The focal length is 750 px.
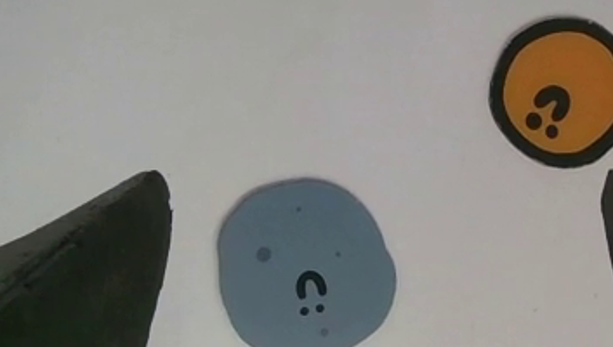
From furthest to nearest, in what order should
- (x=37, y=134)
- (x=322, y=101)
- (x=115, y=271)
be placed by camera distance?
1. (x=322, y=101)
2. (x=37, y=134)
3. (x=115, y=271)

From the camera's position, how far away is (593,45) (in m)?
0.399

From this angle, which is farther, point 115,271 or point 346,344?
point 346,344

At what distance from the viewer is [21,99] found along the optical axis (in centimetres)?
34.7

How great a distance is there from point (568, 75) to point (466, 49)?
0.204 ft

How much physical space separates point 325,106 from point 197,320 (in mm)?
117

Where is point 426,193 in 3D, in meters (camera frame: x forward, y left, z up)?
(0.382, -0.062, -0.010)

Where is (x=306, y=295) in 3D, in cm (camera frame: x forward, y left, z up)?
(36.9, -0.1, -5.8)

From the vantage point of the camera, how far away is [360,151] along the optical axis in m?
0.376

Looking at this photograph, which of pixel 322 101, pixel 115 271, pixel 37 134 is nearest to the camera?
pixel 115 271

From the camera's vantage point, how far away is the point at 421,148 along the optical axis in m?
0.382

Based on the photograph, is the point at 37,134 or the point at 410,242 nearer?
the point at 37,134

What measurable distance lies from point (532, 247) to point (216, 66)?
190 mm

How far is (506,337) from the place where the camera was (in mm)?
390

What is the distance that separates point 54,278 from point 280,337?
0.891 feet

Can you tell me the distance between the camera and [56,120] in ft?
1.148

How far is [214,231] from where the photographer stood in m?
0.363

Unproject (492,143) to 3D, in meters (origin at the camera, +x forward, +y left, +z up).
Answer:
(0.389, -0.099, 0.016)

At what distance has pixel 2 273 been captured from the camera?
99 millimetres

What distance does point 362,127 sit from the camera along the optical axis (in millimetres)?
376

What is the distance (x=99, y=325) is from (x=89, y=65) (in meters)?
0.253

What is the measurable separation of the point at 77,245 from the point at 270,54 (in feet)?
0.872
